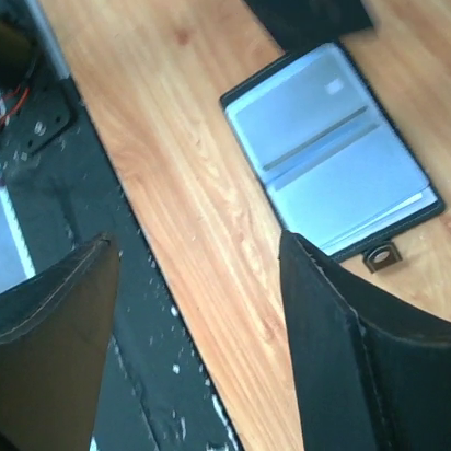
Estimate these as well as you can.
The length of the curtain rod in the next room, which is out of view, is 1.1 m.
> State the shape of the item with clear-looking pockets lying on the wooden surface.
Rectangular with rounded corners
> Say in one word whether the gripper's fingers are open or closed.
Open
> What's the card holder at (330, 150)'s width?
Approx. 9.7 centimetres
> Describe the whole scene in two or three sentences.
A dark-edged wallet or card holder with clear-looking pockets lies on a light wood-grain surface, with part of another dark item near the top edge. Two dark gripper fingers reach in from the bottom of the view. To the left is a worn black surface with pale specks and a bit of red wire.
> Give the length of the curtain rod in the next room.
The curtain rod in the next room is 1.1 m long.
